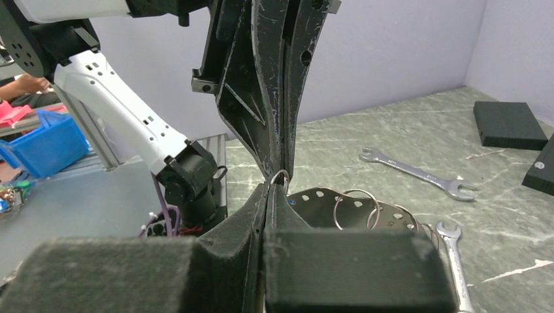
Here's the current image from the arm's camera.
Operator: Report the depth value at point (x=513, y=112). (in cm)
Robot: ~61.6 cm
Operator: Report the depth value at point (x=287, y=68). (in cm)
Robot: ~17.3 cm
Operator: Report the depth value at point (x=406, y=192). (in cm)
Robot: ~51.1 cm
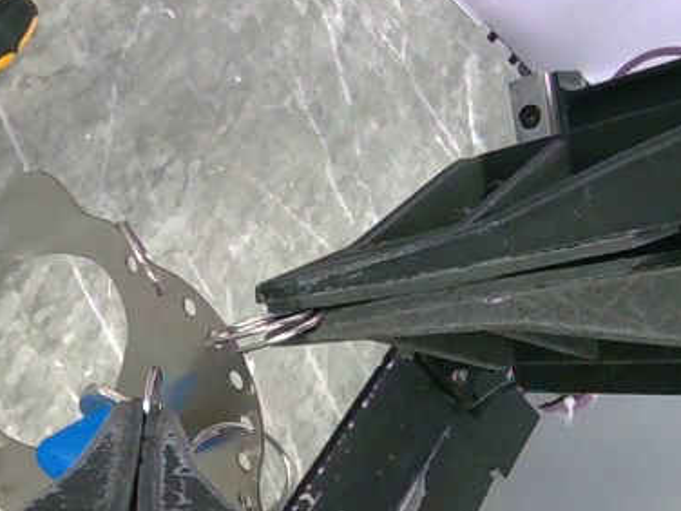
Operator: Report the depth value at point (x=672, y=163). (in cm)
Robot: ~14.7 cm
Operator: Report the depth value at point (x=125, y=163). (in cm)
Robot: ~50.3 cm
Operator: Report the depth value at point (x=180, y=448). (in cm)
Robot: ~11.4 cm
